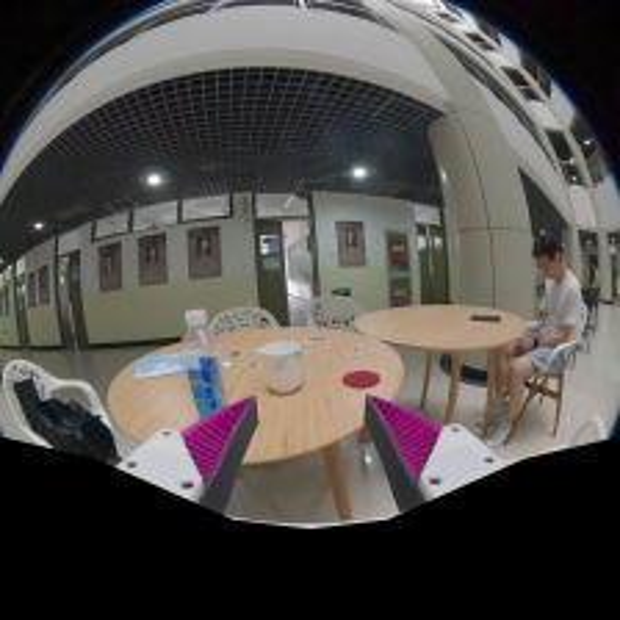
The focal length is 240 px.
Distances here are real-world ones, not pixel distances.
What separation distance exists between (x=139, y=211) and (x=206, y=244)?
5.357 ft

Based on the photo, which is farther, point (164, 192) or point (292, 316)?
point (292, 316)

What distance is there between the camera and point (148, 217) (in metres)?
3.551

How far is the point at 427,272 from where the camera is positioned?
217.67 inches

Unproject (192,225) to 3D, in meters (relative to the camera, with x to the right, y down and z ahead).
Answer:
(-2.152, -1.522, 3.860)

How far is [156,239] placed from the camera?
3.681 m

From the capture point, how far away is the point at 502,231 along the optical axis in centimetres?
137.3

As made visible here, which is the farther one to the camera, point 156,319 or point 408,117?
point 156,319

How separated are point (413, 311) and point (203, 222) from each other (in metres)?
3.949

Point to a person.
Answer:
[549,327]

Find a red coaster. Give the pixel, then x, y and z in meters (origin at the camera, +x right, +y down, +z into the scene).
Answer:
(361, 380), at (0.119, 0.167, 0.543)

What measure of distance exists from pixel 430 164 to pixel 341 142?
1533 millimetres

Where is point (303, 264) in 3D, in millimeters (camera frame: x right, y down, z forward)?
(-146, -892, 4779)

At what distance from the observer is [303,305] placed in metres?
4.898

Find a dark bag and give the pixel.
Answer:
(67, 422)

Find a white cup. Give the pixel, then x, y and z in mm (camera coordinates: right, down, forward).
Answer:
(283,369), at (-55, 124, 487)

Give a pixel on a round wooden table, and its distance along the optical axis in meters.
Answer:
(278,405), 0.458 meters

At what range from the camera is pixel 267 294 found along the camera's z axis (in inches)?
179.51

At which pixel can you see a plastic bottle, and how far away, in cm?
(200, 355), 31.6 cm

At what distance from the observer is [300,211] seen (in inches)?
181.59

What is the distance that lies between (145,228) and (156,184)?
1292 millimetres

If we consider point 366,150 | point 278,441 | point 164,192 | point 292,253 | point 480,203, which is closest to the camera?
point 278,441

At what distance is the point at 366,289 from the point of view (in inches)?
200.66
